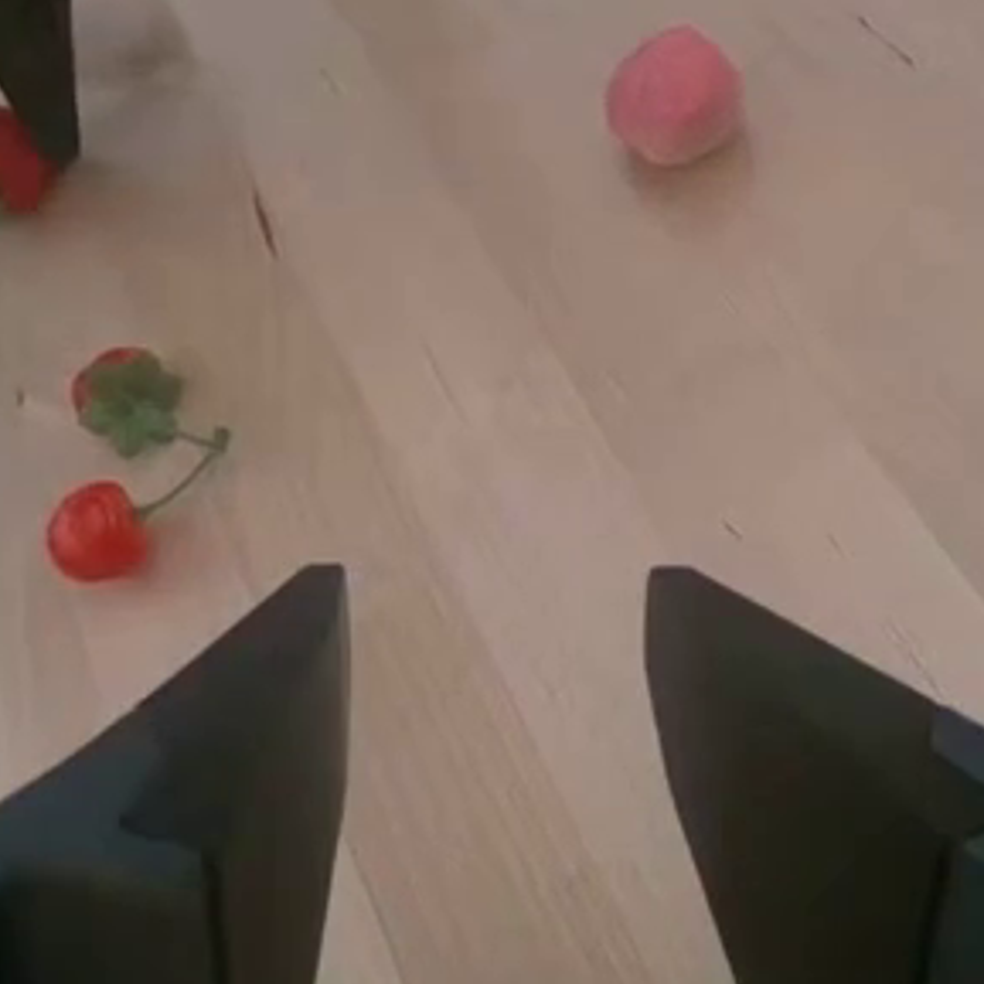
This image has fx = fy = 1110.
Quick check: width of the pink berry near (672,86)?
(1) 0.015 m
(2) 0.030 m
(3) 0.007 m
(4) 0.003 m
(2)
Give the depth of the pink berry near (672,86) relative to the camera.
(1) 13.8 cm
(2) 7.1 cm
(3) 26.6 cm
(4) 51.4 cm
(3)
